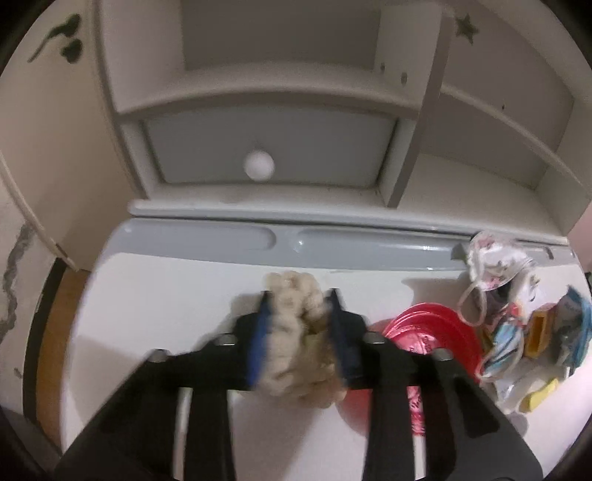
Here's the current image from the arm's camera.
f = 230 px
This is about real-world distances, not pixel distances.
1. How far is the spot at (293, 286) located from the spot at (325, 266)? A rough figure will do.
47 millimeters
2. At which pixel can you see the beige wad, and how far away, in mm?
(296, 333), 107 millimeters
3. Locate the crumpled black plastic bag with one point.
not visible
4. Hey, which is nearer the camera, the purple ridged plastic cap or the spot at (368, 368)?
no purple ridged plastic cap in this image
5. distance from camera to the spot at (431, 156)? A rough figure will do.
291 millimeters
